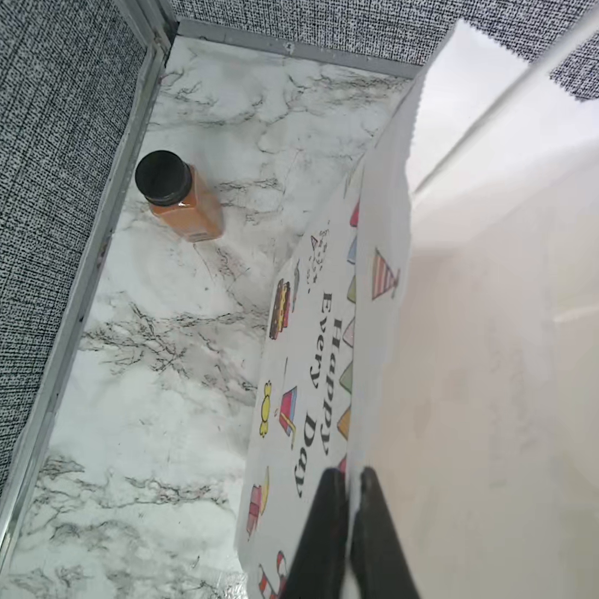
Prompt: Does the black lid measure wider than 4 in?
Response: No

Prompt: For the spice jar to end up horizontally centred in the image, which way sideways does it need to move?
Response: Right

